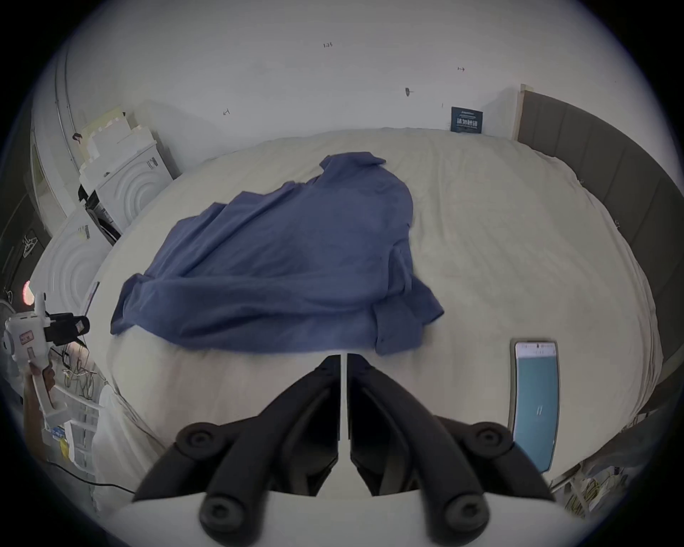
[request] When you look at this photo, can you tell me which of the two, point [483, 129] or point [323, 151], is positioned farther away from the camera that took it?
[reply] Point [483, 129]
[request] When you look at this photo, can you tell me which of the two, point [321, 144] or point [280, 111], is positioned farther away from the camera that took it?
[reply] Point [280, 111]
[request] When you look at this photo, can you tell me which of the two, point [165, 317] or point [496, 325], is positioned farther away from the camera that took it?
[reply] Point [165, 317]
